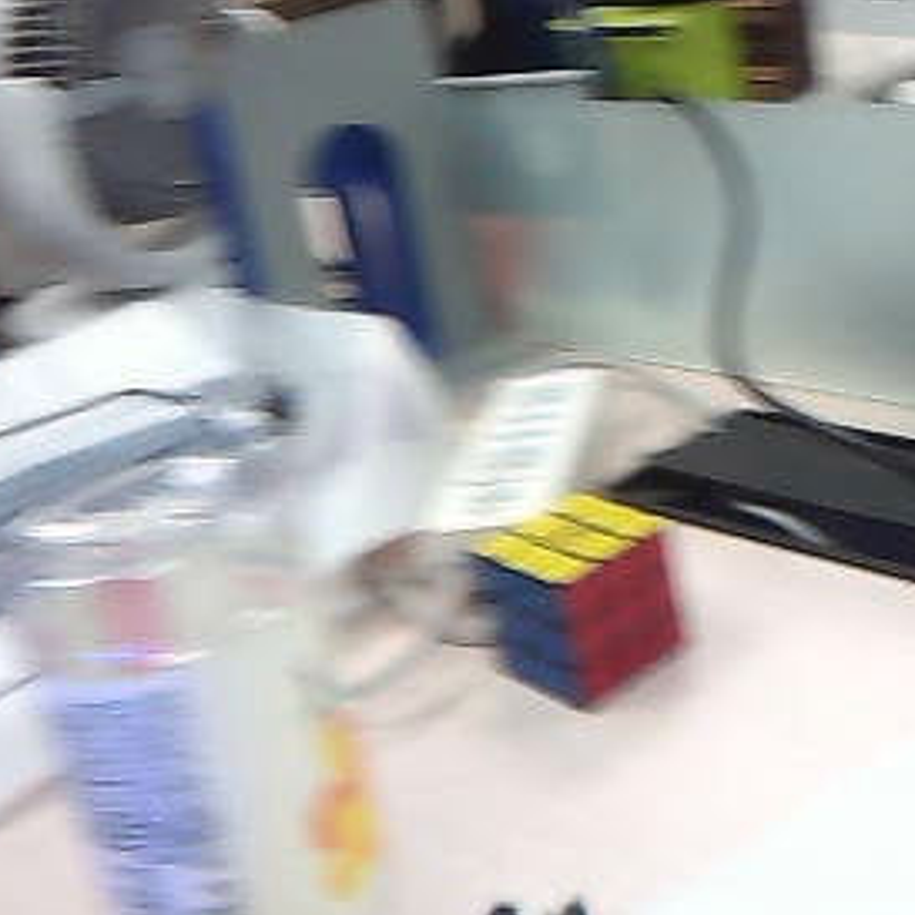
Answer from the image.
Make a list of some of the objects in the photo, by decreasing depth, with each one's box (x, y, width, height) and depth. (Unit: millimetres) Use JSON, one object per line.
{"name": "green box", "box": [583, 0, 164, 101], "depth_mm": 1101}
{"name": "white power strip", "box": [426, 369, 177, 164], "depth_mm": 741}
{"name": "rubik's cube", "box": [473, 496, 211, 211], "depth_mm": 580}

